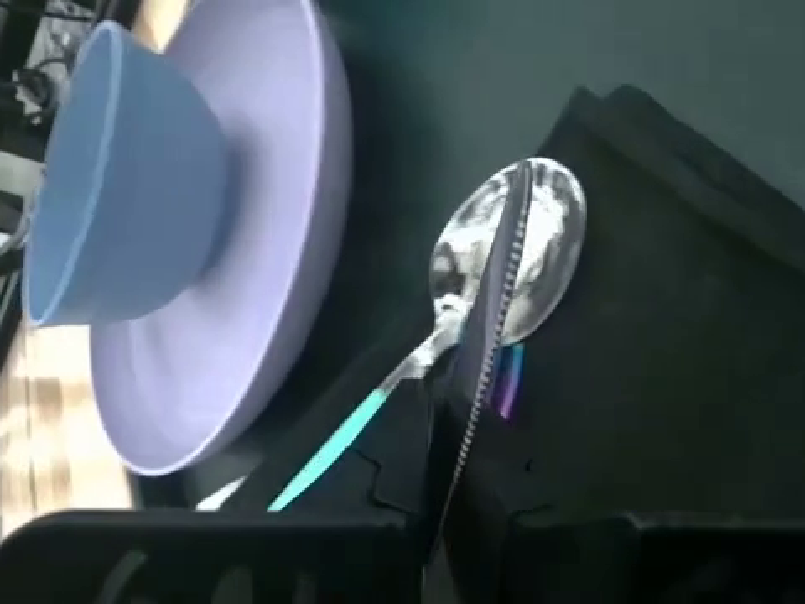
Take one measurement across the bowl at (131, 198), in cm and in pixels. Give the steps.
True span ≈ 12.4 cm
Edge pixels: (104, 322), (164, 57)
Apparent span = √((164 - 104)² + (322 - 57)²) = 272 px
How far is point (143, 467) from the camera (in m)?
0.250
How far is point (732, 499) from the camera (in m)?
0.112
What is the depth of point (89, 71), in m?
0.288
